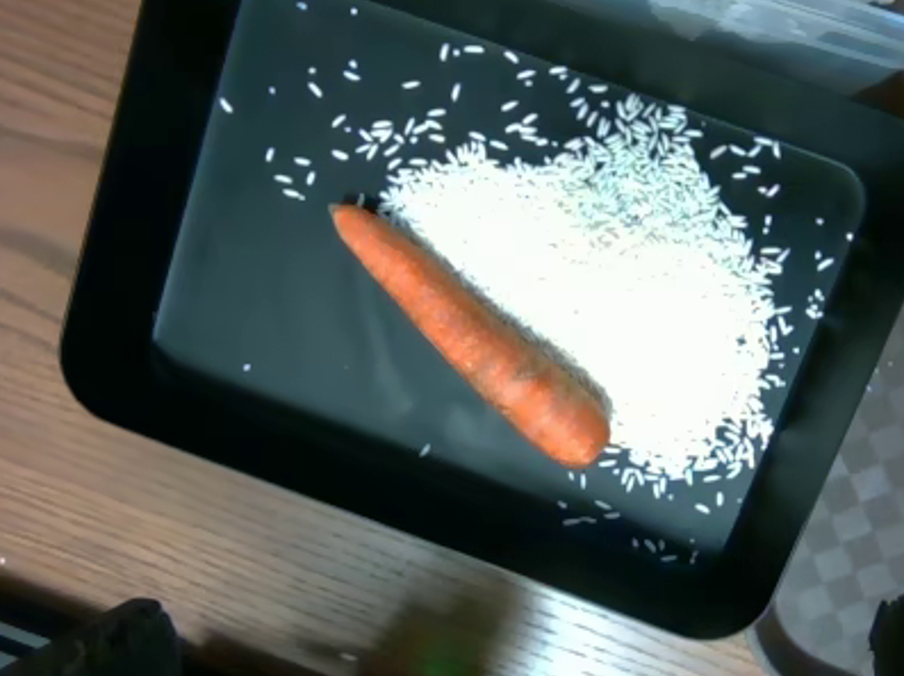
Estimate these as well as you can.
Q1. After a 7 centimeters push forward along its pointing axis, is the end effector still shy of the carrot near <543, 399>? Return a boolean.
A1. true

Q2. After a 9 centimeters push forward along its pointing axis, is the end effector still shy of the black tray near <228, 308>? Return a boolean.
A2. true

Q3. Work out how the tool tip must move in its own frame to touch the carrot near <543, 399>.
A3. right: 0.9 centimeters / down: 5.3 centimeters / forward: 16.5 centimeters

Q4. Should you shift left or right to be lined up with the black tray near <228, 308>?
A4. left

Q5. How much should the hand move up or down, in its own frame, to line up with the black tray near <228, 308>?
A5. down: 3.5 centimeters

